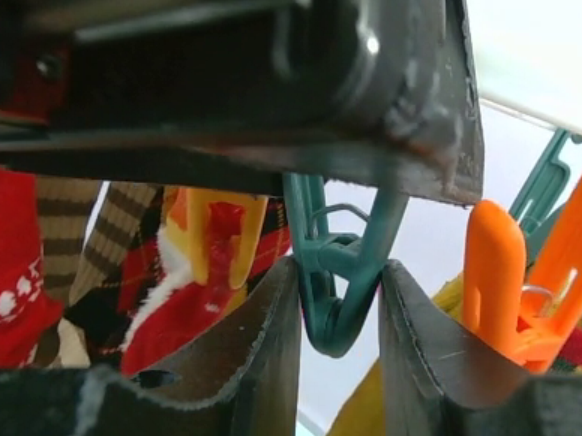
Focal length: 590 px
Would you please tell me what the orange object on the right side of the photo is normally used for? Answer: It is normally used to clip laundry in place while it dries.
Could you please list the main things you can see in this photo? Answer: Clothes pegs, colourful fabric items, a dark bar, gripper fingers
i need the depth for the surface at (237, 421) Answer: around 65 millimeters
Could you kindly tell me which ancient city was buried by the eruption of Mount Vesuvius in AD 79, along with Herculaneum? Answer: The ancient city of Pompeii was buried by that eruption.
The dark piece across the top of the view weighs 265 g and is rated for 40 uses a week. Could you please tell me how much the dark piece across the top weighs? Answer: 265 g
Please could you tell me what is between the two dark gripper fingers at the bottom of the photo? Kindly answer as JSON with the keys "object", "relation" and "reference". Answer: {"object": "teal clothes peg", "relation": "between", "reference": "gripper fingers"}
